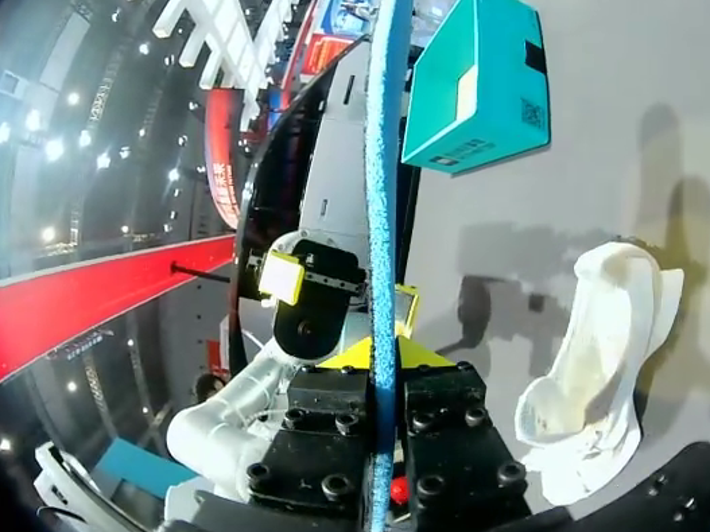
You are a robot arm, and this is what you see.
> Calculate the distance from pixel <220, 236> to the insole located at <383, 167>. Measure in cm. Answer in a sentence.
The straight-line distance between pixel <220, 236> and the insole located at <383, 167> is 762 centimeters.
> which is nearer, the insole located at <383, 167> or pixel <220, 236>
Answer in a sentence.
Between the insole located at <383, 167> and pixel <220, 236>, the one that comes first in depth is the insole located at <383, 167>.
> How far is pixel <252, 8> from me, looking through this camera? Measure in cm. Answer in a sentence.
The distance between the lens and pixel <252, 8> is 516 centimeters.
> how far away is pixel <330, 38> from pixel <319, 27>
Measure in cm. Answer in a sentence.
distance from pixel <319, 27> to pixel <330, 38> is roughly 50 centimeters
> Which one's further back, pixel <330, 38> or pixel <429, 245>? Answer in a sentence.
Between pixel <330, 38> and pixel <429, 245>, the object deeper in the scene is pixel <330, 38>.
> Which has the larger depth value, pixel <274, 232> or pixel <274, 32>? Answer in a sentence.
Of pixel <274, 232> and pixel <274, 32>, the more distant from the viewpoint is pixel <274, 32>.
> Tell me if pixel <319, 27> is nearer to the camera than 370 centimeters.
No.
